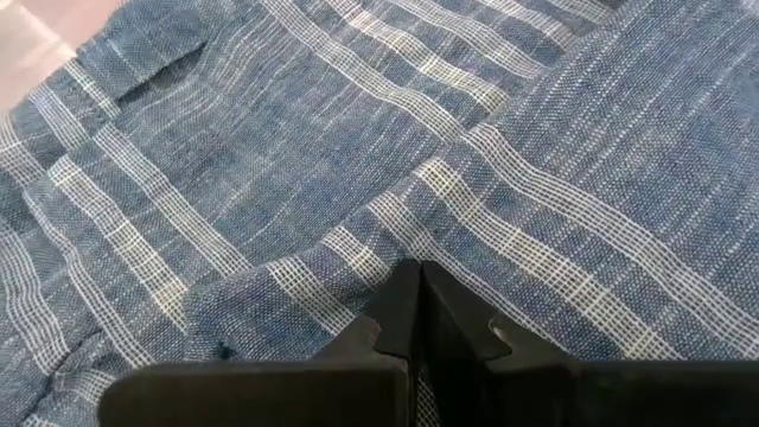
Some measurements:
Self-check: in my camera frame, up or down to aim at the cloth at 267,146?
up
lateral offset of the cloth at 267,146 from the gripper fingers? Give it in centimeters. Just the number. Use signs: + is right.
-4.9
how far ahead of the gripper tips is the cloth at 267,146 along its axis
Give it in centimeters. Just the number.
3.2
